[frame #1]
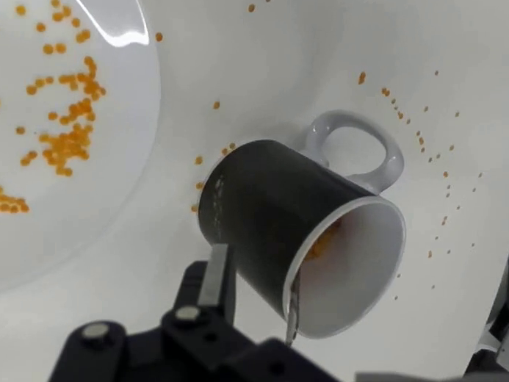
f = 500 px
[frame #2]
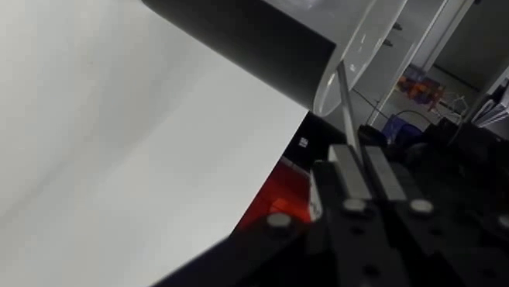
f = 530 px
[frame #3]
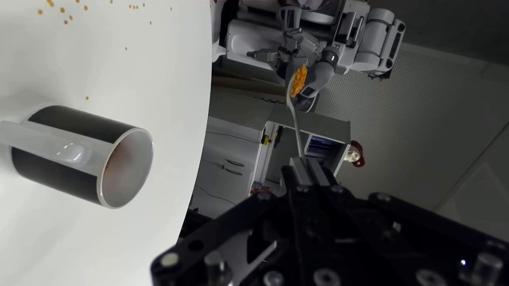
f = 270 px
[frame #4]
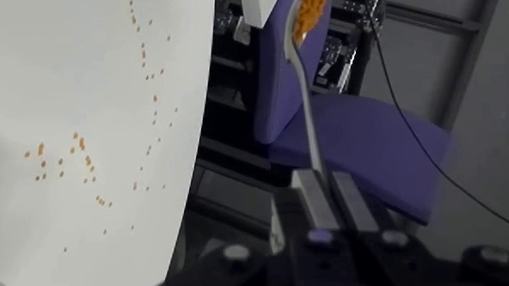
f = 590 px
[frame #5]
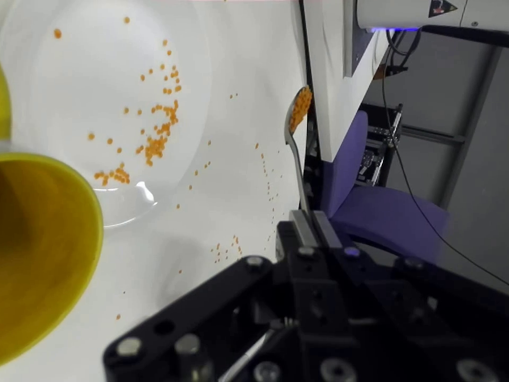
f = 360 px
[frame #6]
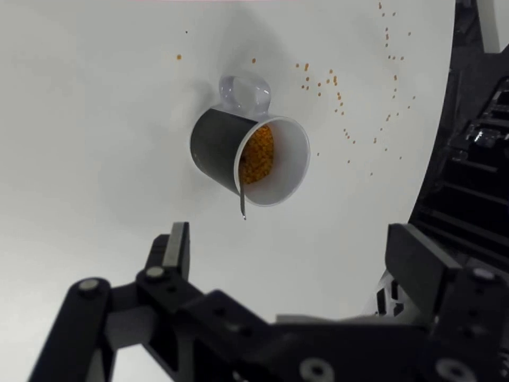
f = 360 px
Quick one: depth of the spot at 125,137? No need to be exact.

Roughly 14 inches

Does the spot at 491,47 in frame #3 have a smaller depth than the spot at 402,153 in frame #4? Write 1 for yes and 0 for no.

0

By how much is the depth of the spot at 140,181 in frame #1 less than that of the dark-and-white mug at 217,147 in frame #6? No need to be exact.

2 inches

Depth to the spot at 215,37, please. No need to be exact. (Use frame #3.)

Roughly 74 inches

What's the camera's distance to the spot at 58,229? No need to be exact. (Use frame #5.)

Roughly 6 inches

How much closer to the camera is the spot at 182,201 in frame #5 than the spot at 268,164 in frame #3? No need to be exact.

99 inches

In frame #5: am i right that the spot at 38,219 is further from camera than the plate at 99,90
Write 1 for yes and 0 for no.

0

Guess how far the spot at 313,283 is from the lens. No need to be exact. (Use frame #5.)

Roughly 4 inches

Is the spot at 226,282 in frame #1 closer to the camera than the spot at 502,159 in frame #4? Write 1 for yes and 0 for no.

1

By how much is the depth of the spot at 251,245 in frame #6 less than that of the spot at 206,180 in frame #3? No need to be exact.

88 inches

